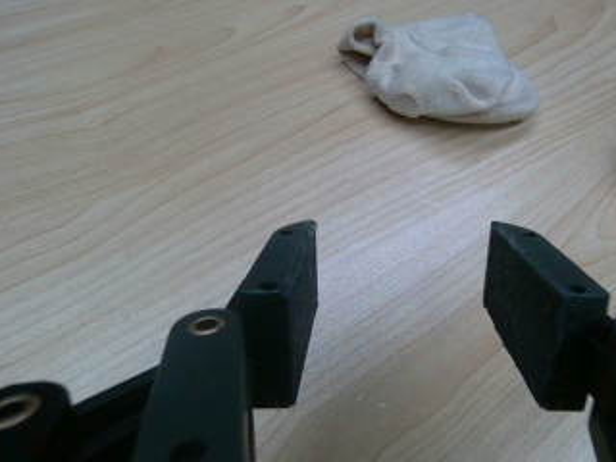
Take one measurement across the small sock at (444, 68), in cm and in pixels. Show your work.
Actual span ≈ 8.8 cm
Edges: (349, 68), (516, 68)
Span in pixels = 516 − 349 = 167 px
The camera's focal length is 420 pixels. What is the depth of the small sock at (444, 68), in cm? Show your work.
Depth = focal length × actual span / span in pixels = 420 × 8.8 / 167 = 22.1 cm
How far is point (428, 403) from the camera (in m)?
0.14
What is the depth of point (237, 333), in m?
0.07
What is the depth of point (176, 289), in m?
0.15
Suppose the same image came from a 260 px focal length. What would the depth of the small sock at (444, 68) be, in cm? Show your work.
Depth = focal length × actual span / span in pixels = 260 × 8.8 / 167 = 13.7 cm
